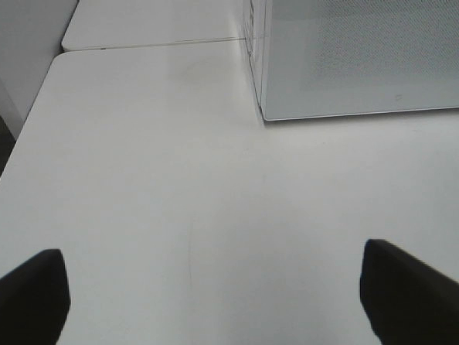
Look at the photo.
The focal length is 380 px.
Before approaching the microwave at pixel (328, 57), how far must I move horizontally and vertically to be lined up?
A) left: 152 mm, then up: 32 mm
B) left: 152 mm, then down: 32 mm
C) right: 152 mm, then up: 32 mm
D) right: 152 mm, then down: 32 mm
C
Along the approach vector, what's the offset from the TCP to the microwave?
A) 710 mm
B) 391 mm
B
